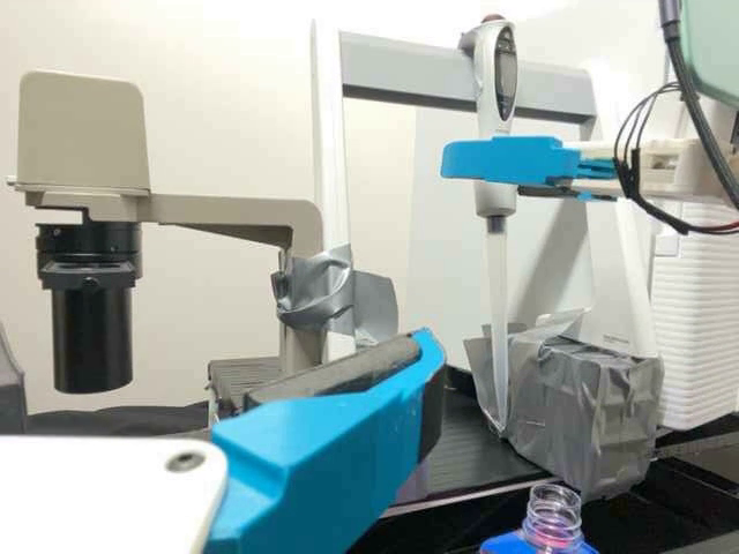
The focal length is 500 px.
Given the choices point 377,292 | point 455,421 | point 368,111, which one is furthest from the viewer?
point 368,111

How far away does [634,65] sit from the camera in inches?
19.37

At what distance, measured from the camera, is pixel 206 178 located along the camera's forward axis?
1.01 meters

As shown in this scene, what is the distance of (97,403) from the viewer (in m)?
1.00

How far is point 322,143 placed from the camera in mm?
385

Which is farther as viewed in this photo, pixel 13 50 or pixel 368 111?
pixel 368 111

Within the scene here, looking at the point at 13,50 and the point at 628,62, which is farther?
the point at 13,50

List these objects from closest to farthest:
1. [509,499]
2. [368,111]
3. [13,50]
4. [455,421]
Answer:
[509,499] → [455,421] → [13,50] → [368,111]

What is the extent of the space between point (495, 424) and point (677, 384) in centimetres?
19.2

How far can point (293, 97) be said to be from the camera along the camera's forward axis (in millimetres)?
1053

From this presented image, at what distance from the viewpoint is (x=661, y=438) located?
596 millimetres

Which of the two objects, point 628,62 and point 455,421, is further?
point 455,421

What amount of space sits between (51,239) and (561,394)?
0.43 m

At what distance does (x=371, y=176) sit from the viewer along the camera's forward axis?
1130mm

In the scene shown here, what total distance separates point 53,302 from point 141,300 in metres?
0.75

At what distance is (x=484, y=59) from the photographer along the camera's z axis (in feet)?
1.33

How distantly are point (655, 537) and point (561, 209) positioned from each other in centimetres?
48.1

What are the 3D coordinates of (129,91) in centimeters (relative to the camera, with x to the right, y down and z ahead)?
(-14.9, -11.6, 31.6)

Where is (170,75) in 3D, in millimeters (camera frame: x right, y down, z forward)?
(-381, -387, 971)

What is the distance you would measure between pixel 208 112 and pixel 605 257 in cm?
81.1

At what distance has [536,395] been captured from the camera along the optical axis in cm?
51.5

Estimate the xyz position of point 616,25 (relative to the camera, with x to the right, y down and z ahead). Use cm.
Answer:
(24.2, -24.8, 50.1)

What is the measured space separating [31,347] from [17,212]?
0.832 feet
